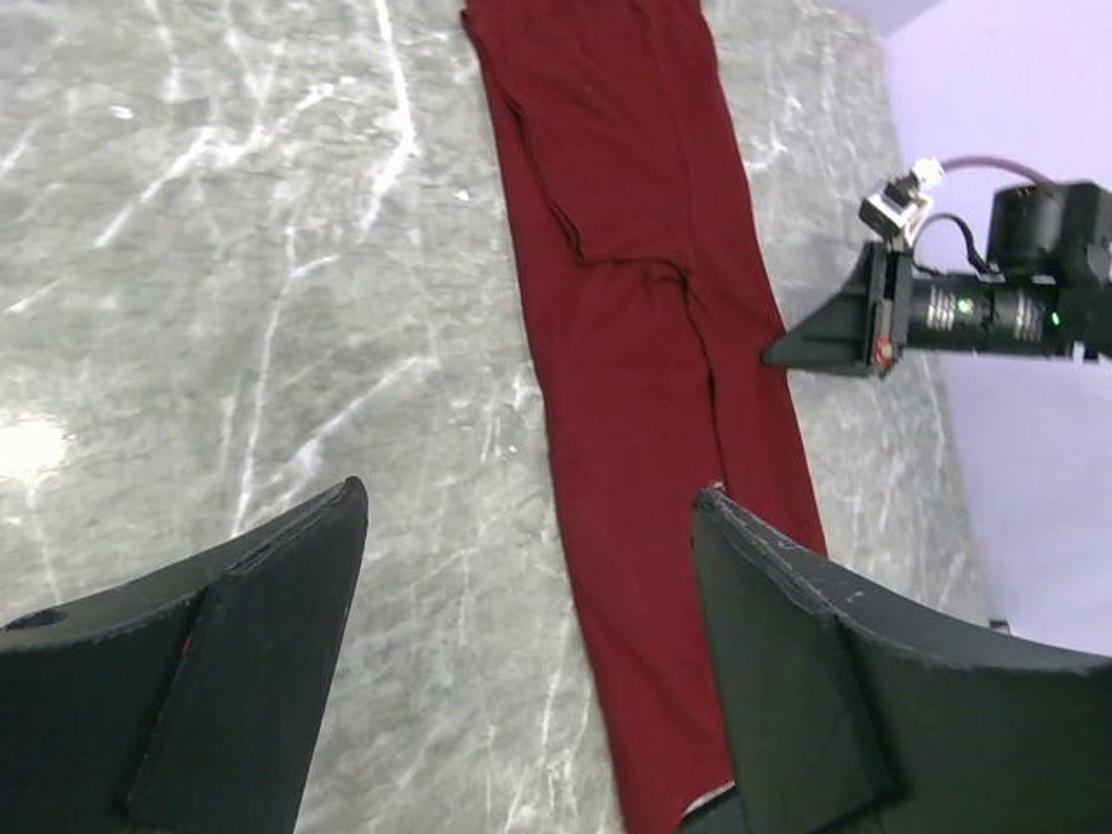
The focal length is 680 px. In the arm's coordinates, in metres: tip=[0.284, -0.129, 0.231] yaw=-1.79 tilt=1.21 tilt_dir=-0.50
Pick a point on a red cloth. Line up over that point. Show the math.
Red cloth: at (647, 296)
Going straight down, the gripper lands at: (268, 543)
Gap right in the image ≈ 0.237 m
Gap up in the image ≈ 0.188 m
Image right, in the arm's axes = (cos(yaw), sin(yaw)) = (cos(-1.79), sin(-1.79)) = (-0.217, -0.976)
Image up, in the arm's axes = (-sin(yaw), cos(yaw)) = (0.976, -0.217)
Move = gap right * image right + gap up * image up = 0.237 * (-0.217, -0.976) + 0.188 * (0.976, -0.217) = (0.132, -0.272) m
Target = tip + move = (0.284, -0.129) + (0.132, -0.272) = (0.416, -0.401) m
Distance to move = sqrt(0.132^2 + (-0.272)^2) = 0.302 m
Lined up to begin with (within 0.02 m)? 0.302 >= 0.02, so no
